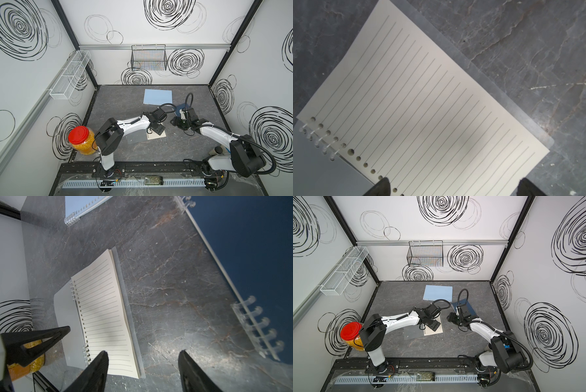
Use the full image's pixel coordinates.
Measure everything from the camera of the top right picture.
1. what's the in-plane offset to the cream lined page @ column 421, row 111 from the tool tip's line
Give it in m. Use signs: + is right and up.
-0.034, 0.018
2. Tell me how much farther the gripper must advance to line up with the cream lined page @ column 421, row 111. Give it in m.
0.061
